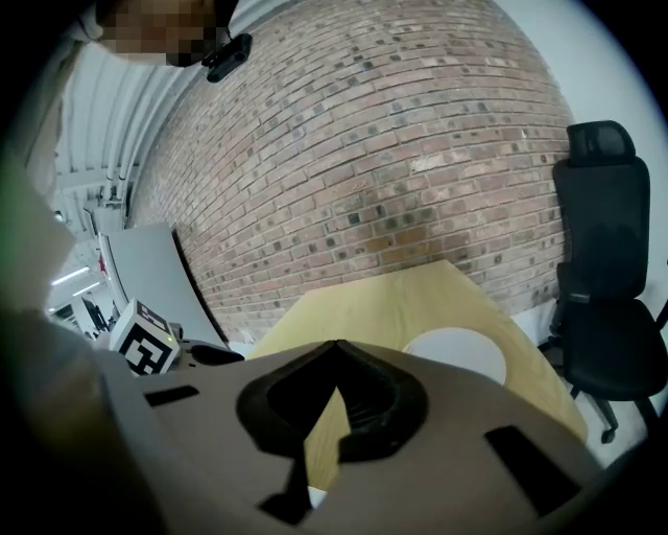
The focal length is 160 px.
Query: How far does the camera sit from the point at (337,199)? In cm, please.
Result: About 57.9 cm.
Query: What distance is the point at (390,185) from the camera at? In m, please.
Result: Depth: 0.513 m.
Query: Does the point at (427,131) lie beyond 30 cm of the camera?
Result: yes
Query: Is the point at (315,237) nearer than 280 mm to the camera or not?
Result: no
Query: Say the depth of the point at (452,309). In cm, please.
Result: Roughly 28.0 cm from the viewpoint.
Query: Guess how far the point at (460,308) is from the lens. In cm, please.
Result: The point at (460,308) sits about 27.1 cm away.
